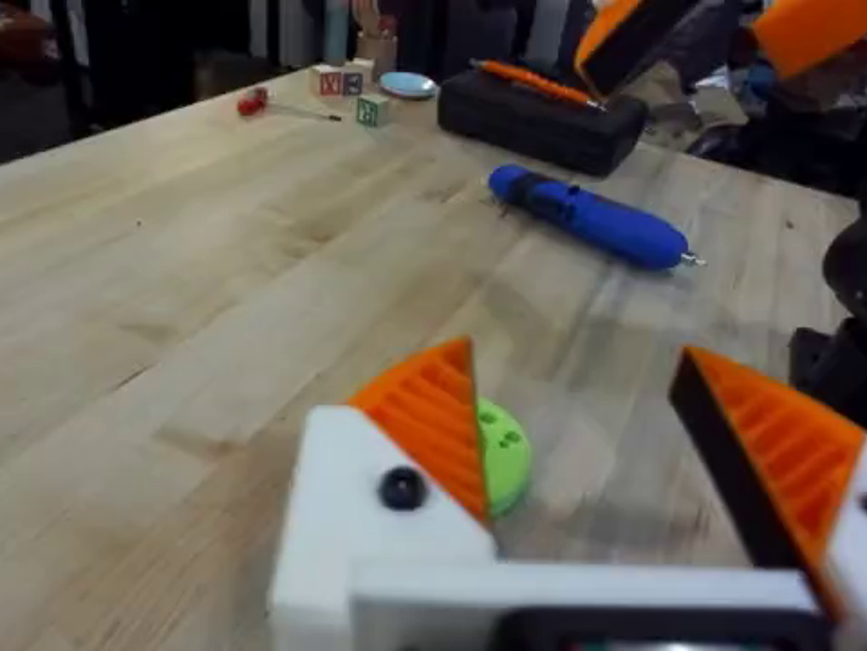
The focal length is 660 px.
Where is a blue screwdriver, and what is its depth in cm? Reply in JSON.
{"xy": [598, 219], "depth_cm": 60.2}
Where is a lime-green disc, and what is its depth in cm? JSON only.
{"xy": [503, 433], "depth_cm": 37.5}
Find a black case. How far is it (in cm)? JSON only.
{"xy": [578, 136], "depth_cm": 75.4}
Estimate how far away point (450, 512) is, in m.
0.104
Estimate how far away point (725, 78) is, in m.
1.669
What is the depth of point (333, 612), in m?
0.089
